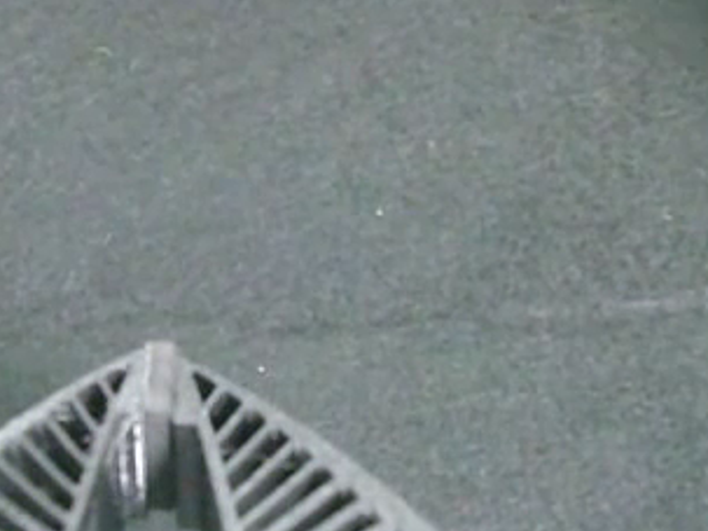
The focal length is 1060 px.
<question>what depth is the spot at pixel <454, 40> at
In inches, please. Use a full sentence.</question>
<answer>Along the camera's viewing axis, the spot at pixel <454, 40> is 9 in out.</answer>
<question>what depth is the spot at pixel <618, 410> at
In inches, please. Use a full sentence.</question>
<answer>Along the camera's viewing axis, the spot at pixel <618, 410> is 7 in out.</answer>
<question>what depth is the spot at pixel <22, 17> at
In inches, please. Use a full sentence.</question>
<answer>Along the camera's viewing axis, the spot at pixel <22, 17> is 9 in out.</answer>
<question>what depth is the spot at pixel <103, 525> at
In inches, please. Use a full sentence.</question>
<answer>Along the camera's viewing axis, the spot at pixel <103, 525> is 4 in out.</answer>
<question>what depth is the spot at pixel <664, 522> at
In inches, please. Use a full sentence.</question>
<answer>Along the camera's viewing axis, the spot at pixel <664, 522> is 7 in out.</answer>
<question>what depth is the spot at pixel <512, 61> at
In inches, please. Use a full sentence.</question>
<answer>Along the camera's viewing axis, the spot at pixel <512, 61> is 9 in out.</answer>
<question>Need depth of the spot at pixel <625, 12> from the camera. In inches, please. Use a full sentence.</question>
<answer>By my estimate, the spot at pixel <625, 12> is 9 in from the camera.</answer>
<question>What's the length of the vector from the spot at pixel <618, 410> to the spot at pixel <454, 40> (inches)? Use a full sentence.</question>
<answer>The distance from the spot at pixel <618, 410> to the spot at pixel <454, 40> is 3 in.</answer>
